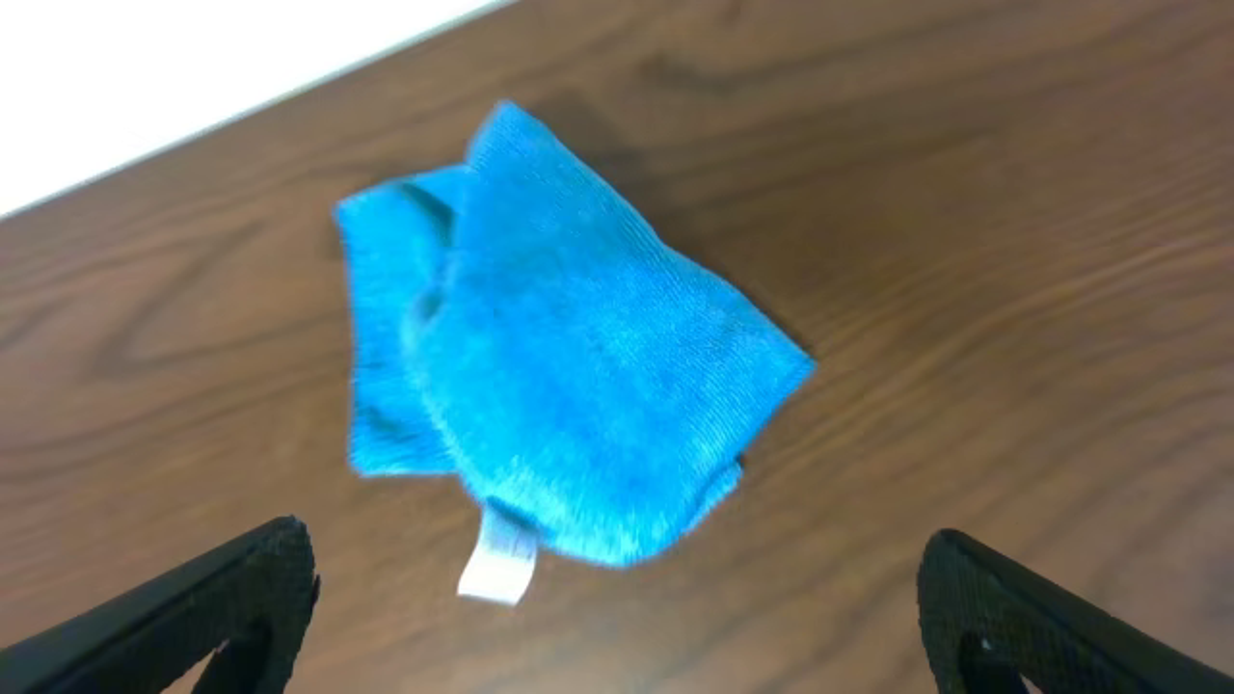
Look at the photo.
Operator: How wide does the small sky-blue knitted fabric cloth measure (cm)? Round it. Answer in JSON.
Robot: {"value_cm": 13}
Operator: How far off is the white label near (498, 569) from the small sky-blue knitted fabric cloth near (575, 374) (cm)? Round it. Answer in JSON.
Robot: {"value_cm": 7}
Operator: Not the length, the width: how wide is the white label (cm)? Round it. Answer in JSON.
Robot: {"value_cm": 2}
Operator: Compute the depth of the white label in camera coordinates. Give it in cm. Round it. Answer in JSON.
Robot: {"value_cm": 21}
